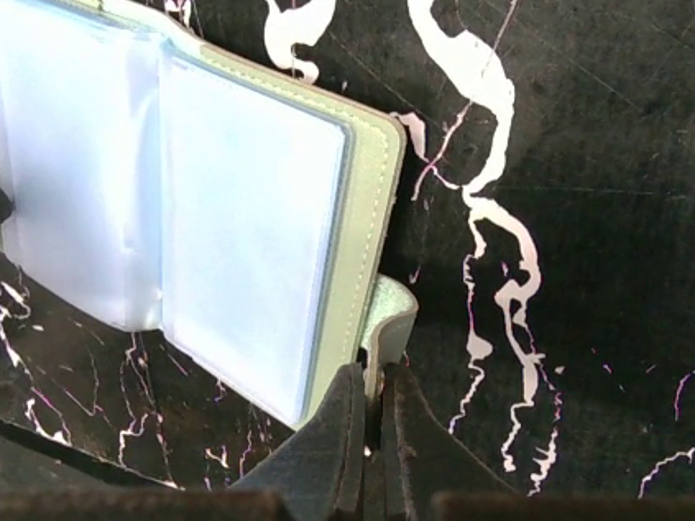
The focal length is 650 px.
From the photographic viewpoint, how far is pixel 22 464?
0.335 meters

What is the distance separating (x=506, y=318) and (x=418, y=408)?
0.190ft

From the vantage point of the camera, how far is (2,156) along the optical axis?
0.721 ft

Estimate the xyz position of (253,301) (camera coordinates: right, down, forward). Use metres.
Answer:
(-0.026, 0.012, 0.182)

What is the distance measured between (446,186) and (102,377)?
0.570 ft

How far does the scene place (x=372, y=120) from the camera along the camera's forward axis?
0.148 m

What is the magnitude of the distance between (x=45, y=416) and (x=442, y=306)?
216 millimetres

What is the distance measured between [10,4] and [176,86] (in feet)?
0.208

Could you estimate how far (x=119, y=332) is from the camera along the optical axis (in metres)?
0.244

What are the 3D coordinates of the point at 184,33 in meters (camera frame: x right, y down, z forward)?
(-0.042, -0.058, 0.172)

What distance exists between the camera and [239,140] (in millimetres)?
166

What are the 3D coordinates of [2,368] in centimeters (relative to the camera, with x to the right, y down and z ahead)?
(-9.1, 2.9, 17.3)

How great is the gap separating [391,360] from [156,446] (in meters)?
0.140

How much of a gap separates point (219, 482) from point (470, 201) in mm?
162

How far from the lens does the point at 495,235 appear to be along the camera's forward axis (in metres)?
0.155

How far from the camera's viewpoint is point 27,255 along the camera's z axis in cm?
23.2

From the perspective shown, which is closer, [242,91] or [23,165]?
[242,91]

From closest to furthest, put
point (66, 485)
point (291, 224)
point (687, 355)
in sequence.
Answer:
point (687, 355)
point (291, 224)
point (66, 485)

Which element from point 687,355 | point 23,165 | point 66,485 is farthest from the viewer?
point 66,485

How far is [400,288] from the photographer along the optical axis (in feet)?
0.549

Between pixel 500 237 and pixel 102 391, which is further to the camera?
pixel 102 391

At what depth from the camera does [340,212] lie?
0.157 metres

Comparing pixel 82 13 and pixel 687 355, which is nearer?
pixel 687 355
